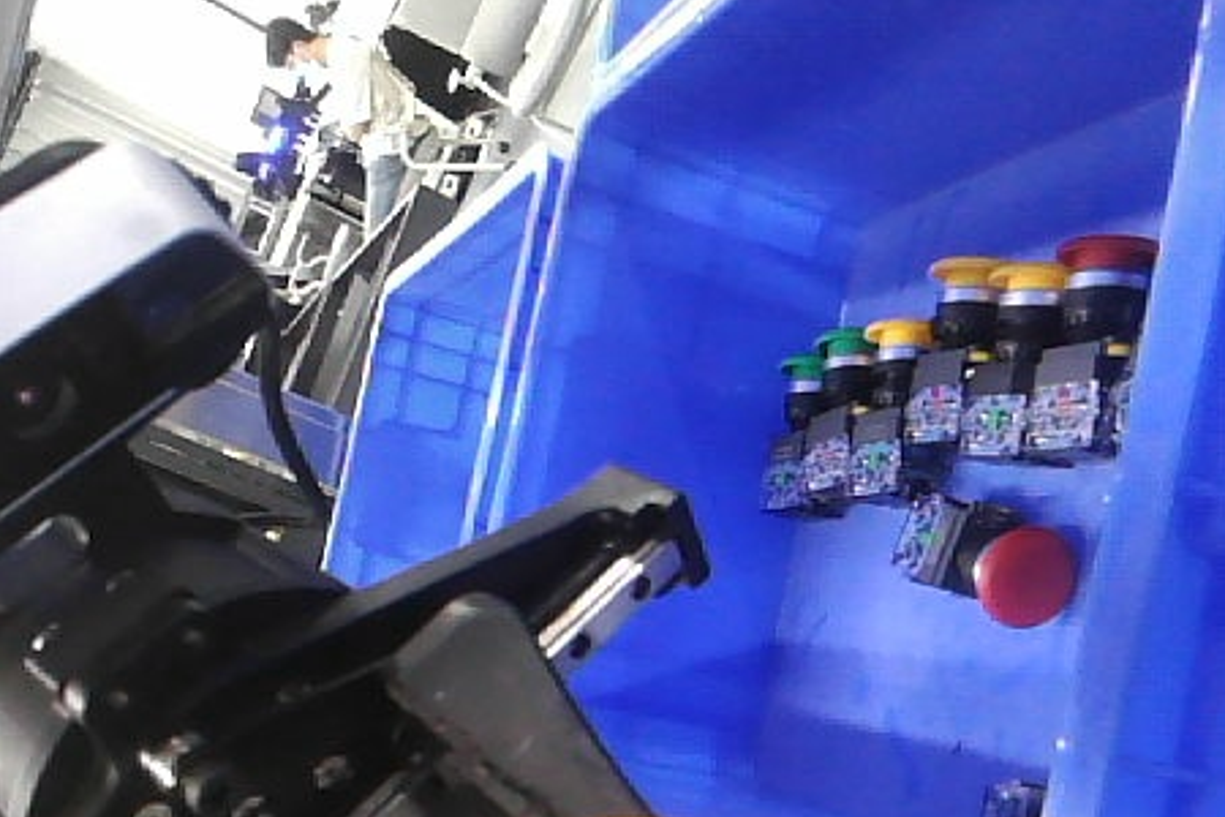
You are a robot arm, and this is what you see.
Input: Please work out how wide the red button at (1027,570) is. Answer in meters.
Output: Edge to edge, the red button at (1027,570) spans 0.04 meters.
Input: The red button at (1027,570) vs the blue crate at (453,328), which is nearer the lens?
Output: Measured from the camera, the closer of the red button at (1027,570) and the blue crate at (453,328) is the red button.
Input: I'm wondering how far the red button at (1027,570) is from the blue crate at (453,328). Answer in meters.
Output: As the crow flies, the blue crate at (453,328) to the red button at (1027,570) is 0.65 meters.
